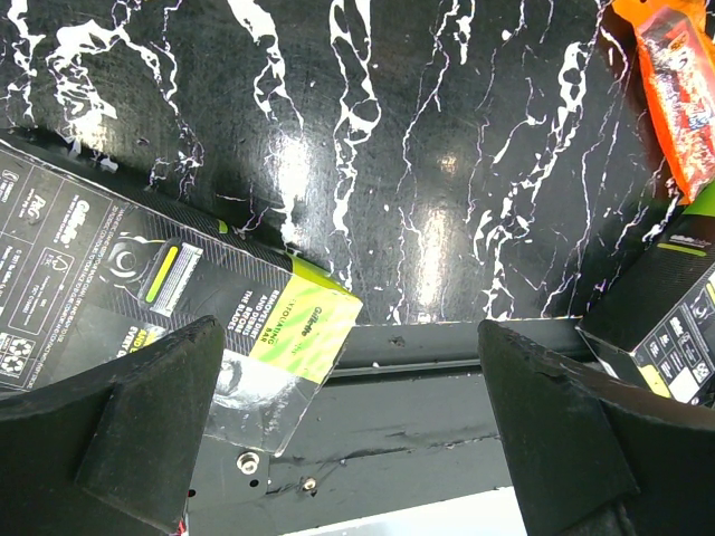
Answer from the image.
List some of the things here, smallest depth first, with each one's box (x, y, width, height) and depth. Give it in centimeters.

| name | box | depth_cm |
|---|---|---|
| black green Gillette box | [0, 137, 361, 317] | 18.2 |
| orange snack packet | [612, 0, 103, 203] | 29.3 |
| black green Gillette box | [578, 185, 137, 218] | 32.1 |

